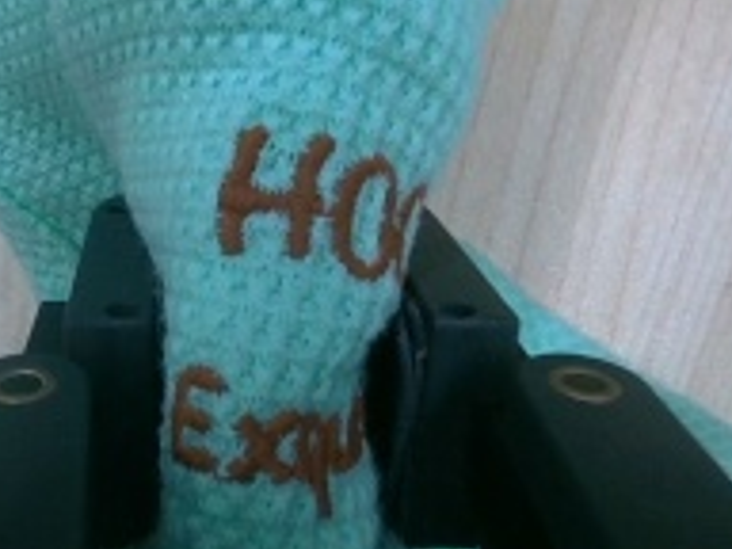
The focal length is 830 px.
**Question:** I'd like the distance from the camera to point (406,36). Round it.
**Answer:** about 7 cm

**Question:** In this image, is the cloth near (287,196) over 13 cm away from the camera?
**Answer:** no

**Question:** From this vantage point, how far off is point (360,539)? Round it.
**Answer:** about 8 cm

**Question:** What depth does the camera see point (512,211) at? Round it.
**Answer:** about 13 cm

